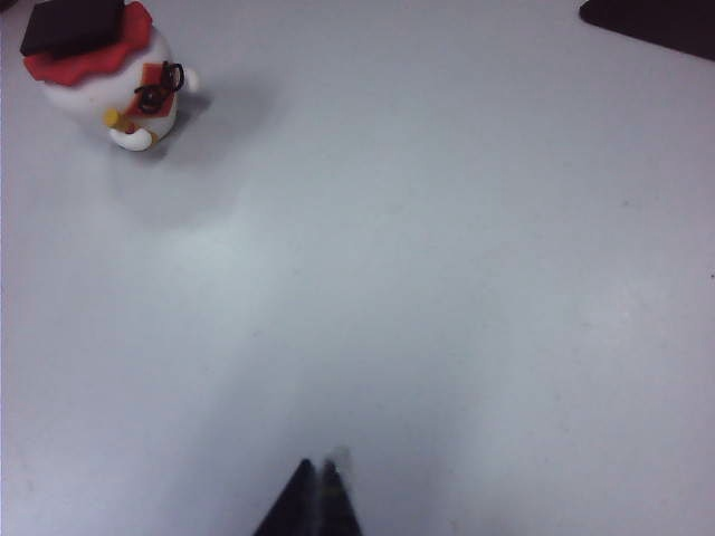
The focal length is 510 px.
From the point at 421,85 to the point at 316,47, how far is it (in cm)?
6.4

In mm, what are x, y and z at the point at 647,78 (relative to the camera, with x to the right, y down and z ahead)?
(118, -78, 212)

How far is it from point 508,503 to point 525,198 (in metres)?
0.10

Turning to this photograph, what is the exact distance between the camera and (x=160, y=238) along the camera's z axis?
7.86 inches

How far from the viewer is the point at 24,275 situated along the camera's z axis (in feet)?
0.65

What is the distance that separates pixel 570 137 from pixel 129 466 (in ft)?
0.63

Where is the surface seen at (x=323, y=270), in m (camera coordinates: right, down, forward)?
(-0.014, 0.002, 0.180)

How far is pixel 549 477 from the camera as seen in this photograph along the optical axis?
0.13 meters

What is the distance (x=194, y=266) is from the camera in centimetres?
19.0

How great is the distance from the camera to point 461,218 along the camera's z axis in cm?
18.5

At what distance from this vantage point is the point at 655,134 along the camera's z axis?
0.20 meters

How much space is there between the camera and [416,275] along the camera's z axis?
174 millimetres

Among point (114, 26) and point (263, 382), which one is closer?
point (263, 382)

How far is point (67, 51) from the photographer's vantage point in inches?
7.54

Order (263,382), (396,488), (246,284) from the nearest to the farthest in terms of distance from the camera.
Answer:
(396,488), (263,382), (246,284)

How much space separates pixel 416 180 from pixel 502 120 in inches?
1.85

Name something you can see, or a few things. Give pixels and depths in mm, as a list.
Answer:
- doll (106, 73): 194 mm

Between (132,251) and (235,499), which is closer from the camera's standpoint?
(235,499)
